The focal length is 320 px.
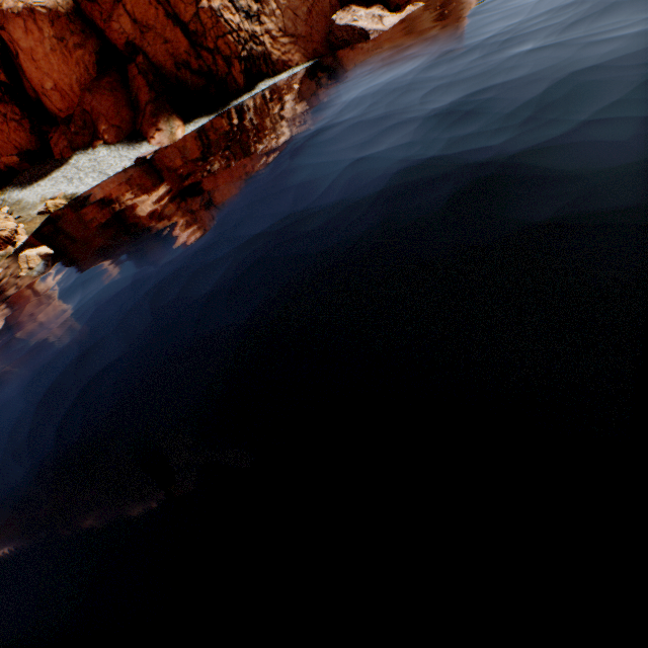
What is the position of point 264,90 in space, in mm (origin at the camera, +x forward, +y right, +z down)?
(34562, -6318, -24896)

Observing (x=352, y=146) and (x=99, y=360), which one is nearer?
(x=99, y=360)

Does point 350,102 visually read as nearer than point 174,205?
No

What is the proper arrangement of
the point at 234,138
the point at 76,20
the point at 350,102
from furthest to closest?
1. the point at 76,20
2. the point at 234,138
3. the point at 350,102

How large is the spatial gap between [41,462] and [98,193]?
28.8m

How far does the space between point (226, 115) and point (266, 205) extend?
24.7 m

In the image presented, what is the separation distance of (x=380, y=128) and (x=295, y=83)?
21.0 metres

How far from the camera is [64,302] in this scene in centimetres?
1583

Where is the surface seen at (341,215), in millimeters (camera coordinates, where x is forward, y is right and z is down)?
(12102, 662, -4065)

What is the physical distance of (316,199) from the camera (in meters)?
13.6

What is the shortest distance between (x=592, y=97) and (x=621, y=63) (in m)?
2.77

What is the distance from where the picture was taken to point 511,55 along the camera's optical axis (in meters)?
16.7

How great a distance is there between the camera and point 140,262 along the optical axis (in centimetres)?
1575

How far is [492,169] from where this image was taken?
1055cm

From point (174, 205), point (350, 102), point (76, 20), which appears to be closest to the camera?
point (174, 205)

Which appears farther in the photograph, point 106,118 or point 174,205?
point 106,118

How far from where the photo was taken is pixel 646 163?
8406 mm

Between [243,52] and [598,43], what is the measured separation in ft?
109

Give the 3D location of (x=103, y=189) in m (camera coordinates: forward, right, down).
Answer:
(29.86, -20.30, -12.36)

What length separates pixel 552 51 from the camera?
15242 mm

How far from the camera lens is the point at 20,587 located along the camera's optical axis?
6.71 metres

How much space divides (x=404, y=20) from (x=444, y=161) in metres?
32.8

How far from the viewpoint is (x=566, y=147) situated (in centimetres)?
1002
